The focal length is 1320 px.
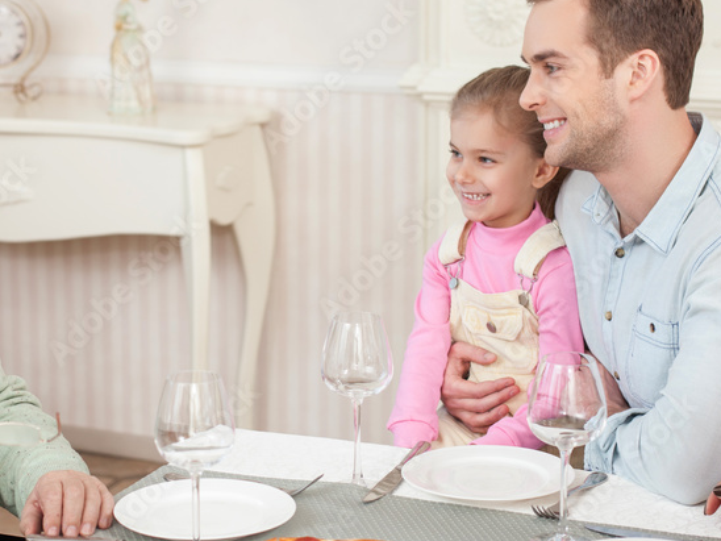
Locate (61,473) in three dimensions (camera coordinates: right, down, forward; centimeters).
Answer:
(-36, 24, 157)

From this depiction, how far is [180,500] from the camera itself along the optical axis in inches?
59.1

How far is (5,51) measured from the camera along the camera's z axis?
140 inches

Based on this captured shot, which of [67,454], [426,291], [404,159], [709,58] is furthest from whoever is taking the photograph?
[404,159]

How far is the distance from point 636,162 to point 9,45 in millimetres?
2149

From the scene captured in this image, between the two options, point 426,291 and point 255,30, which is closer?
point 426,291

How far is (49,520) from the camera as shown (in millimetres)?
1486

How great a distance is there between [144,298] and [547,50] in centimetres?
198

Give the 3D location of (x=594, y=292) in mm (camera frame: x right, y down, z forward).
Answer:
(350, 34, 2032)

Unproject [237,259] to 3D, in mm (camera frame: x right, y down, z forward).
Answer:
(-334, -29, 3587)

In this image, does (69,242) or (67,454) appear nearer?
(67,454)

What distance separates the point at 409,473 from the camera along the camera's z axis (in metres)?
1.57

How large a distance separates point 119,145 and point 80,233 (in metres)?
0.24

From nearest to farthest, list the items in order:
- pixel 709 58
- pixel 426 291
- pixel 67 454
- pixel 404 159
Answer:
pixel 67 454
pixel 426 291
pixel 709 58
pixel 404 159

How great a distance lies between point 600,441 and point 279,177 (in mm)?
1822

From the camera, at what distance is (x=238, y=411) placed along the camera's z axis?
3.50 metres

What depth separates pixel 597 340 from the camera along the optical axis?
6.68 feet

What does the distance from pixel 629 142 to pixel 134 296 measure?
6.75 feet

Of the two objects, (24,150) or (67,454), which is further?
(24,150)

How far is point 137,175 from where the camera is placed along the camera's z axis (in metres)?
3.12

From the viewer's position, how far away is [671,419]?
1.69 meters

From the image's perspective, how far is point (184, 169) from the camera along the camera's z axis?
309 cm

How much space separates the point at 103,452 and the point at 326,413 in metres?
0.73
